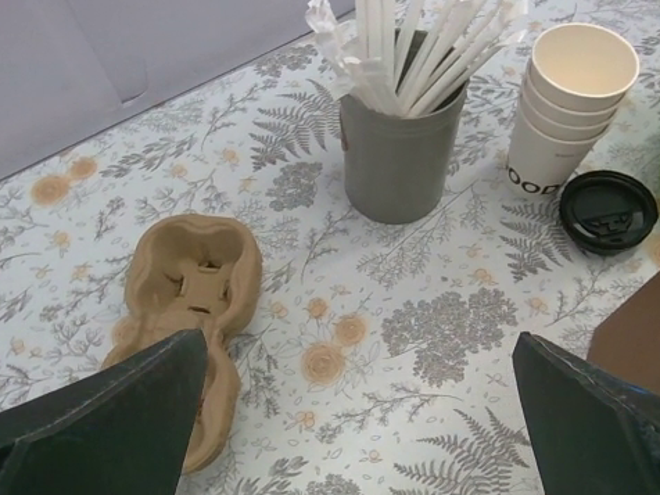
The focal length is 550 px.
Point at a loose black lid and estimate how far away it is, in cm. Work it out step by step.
Pixel: (608, 210)
Edges: (559, 213), (657, 213)
Size in the image = 657 - 559 = 98 px
Physical size ≈ 9.4 cm
Distance = focal length * physical size / size in the image = 550 * 9.4 / 98 = 52.8 cm
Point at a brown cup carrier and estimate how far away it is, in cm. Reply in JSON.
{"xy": [189, 301], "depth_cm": 48.8}
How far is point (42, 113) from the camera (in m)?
0.581
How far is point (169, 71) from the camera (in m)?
0.636
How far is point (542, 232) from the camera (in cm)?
56.1
